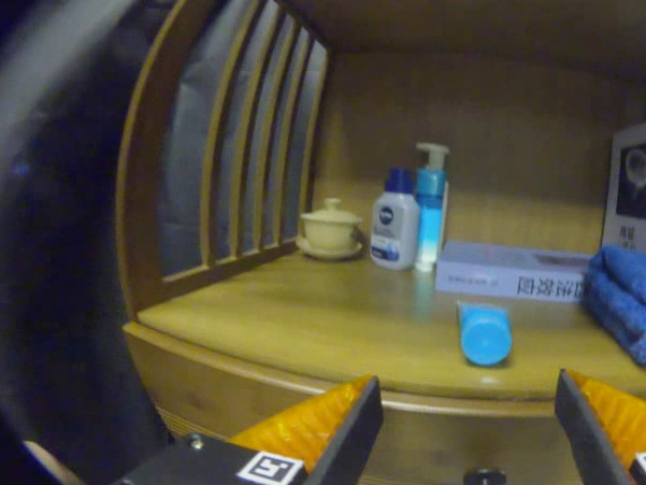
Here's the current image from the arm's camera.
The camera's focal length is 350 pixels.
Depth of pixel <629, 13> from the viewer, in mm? 183 mm
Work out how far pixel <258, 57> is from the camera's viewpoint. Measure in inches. 13.4 in
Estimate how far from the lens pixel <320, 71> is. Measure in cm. 49.1 cm
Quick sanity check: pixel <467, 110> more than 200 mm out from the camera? Yes
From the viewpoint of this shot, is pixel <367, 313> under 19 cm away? No
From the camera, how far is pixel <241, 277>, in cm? 37.3 cm
